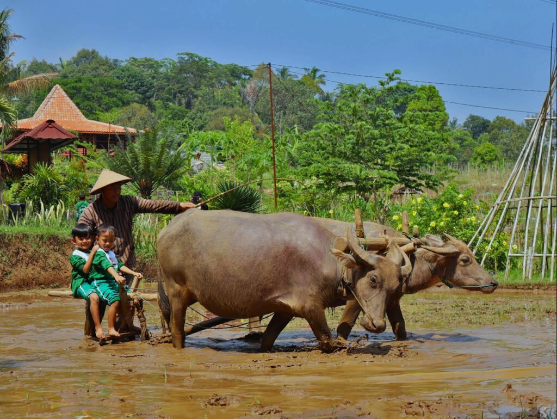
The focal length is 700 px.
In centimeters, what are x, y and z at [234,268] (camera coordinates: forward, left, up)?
(674, 43, -57)

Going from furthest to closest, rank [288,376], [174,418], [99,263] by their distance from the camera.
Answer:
[99,263] → [288,376] → [174,418]

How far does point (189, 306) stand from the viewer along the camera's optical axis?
7465 millimetres

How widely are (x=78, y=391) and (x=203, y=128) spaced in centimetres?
5041

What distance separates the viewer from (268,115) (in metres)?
56.7

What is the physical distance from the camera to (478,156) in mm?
41688

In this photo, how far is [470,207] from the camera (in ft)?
47.6

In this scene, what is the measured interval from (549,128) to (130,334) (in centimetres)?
916

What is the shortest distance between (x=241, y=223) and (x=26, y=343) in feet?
9.30

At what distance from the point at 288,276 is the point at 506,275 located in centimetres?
734

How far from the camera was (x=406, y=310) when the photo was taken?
33.0 feet

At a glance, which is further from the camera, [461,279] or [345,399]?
[461,279]

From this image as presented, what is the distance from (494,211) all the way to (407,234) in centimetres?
620

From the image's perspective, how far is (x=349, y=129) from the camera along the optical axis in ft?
54.9

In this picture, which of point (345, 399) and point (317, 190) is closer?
point (345, 399)

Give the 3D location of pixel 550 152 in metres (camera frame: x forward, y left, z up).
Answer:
(12.45, -4.86, 1.03)

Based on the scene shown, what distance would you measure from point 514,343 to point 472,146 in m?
52.4

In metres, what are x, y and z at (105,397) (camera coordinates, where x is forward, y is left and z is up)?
(5.20, 1.29, -1.40)

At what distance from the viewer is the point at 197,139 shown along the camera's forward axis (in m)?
27.5

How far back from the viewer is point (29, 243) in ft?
44.3

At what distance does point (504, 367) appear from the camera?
6.03 meters

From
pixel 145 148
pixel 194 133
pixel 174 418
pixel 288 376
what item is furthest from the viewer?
pixel 194 133

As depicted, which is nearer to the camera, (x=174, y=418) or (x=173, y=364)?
(x=174, y=418)
